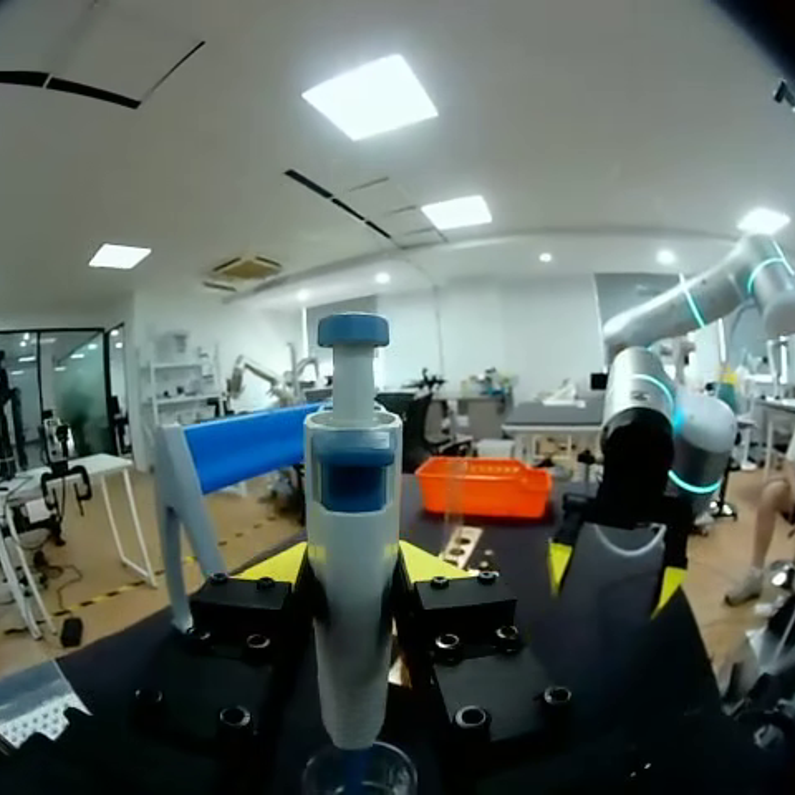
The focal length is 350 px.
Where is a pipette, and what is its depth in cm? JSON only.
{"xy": [353, 563], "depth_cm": 7.5}
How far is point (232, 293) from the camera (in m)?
5.184
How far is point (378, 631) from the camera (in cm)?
7.9
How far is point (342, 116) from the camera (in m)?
1.473
